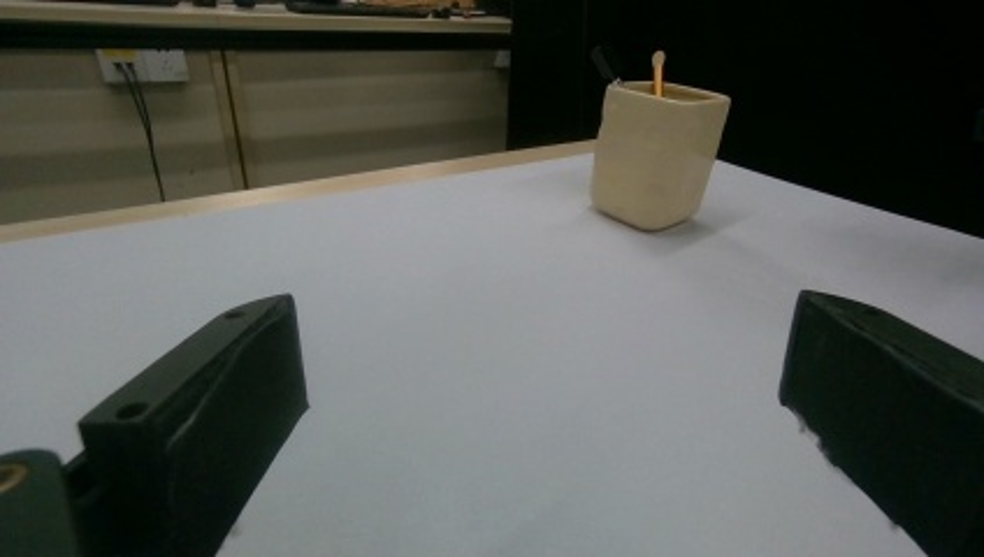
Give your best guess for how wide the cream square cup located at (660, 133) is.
About 3.8 inches.
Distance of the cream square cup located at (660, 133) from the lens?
15.4 inches or so.
